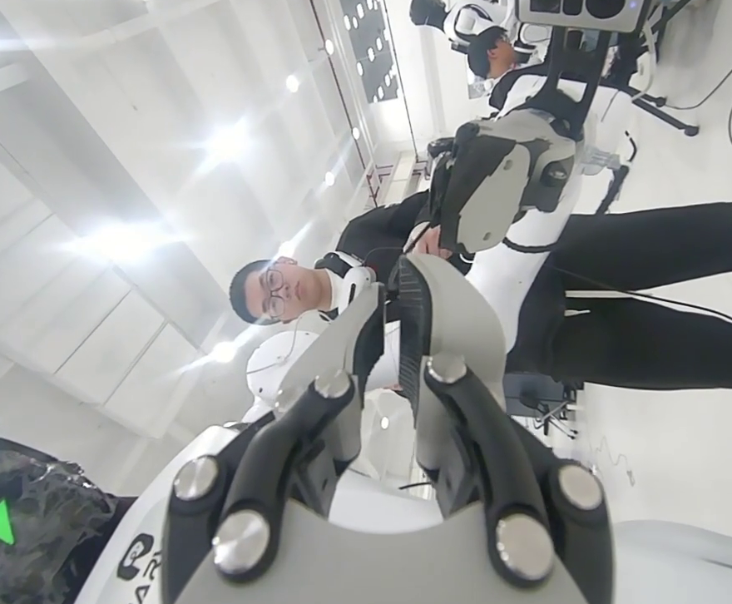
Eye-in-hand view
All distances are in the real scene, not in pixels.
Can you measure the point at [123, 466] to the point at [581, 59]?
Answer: About 520 centimeters
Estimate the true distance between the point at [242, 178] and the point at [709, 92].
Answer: About 443 centimeters
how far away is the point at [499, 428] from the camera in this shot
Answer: About 7 centimeters
